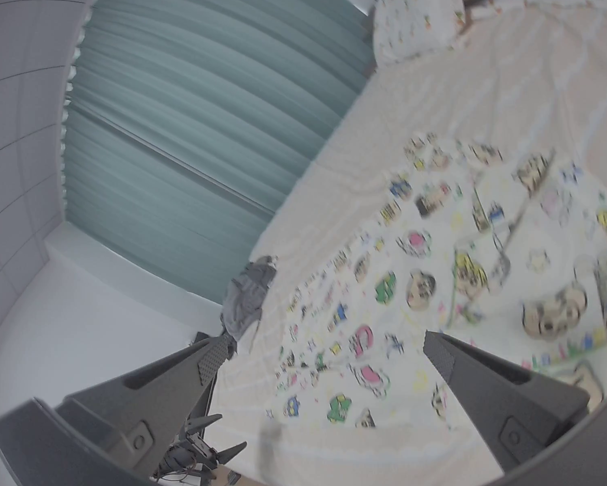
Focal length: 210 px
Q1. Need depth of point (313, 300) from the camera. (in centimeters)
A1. 47.7

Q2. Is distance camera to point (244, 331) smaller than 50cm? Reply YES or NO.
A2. NO

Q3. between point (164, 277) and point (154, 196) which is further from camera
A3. point (164, 277)

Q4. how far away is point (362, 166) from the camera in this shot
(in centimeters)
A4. 56.3

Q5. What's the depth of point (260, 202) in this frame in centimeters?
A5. 177.7

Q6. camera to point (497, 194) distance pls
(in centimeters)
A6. 16.6

